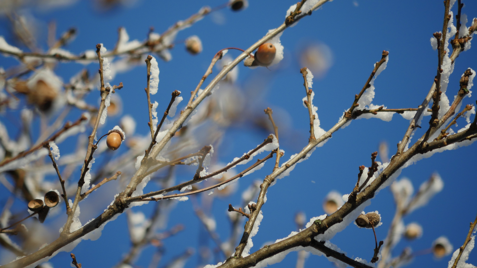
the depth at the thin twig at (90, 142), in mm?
The camera is 283 millimetres from the thin twig at (90, 142).
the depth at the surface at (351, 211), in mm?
The camera is 259 millimetres from the surface at (351, 211).
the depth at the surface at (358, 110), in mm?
The camera is 318 millimetres from the surface at (358, 110).
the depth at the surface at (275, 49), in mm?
The camera is 373 millimetres from the surface at (275, 49).
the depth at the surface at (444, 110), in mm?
The camera is 293 millimetres from the surface at (444, 110).
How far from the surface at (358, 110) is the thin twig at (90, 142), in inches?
My estimate is 10.0 inches.
